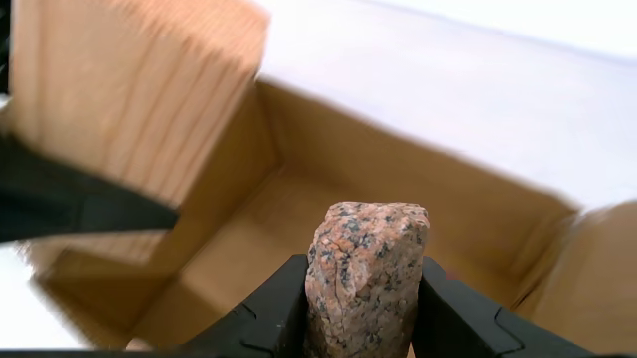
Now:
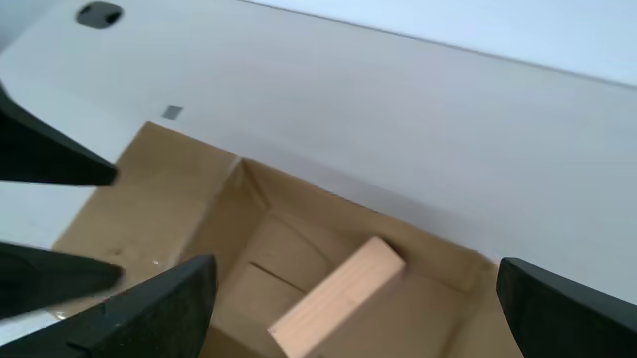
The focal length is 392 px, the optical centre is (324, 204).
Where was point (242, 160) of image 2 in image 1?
[257, 81]
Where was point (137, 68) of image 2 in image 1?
hidden
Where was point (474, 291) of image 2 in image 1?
[535, 266]
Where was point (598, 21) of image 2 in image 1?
out of view
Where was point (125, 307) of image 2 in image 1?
on the gripper
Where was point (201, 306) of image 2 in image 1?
on the gripper
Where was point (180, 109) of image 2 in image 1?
hidden
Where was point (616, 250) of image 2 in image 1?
out of view
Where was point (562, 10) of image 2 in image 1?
out of view
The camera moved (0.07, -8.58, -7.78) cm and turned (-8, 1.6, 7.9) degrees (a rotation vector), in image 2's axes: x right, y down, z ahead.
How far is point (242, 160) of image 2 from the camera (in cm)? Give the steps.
In image 1: (257, 81)
Lens distortion: small
Without the rotation = (257, 81) rotated by (8, -1.6, -7.9) degrees = (220, 29)
Shift in y = 29 - 160 = -131 px
Pixels from centre = 29 - 204 = -175 px
Depth = (focal length × move down - pixels from centre × move ahead) / shift = (392 × (-8.58) - (-175) × (-7.78)) / (-131) = (-3363.36 - 1361.5) / (-131) = -4724.86 / (-131) = 36.1 cm
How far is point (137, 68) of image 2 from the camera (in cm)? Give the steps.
In image 1: hidden, so can't triangulate
Depth ≈ 59.4 cm
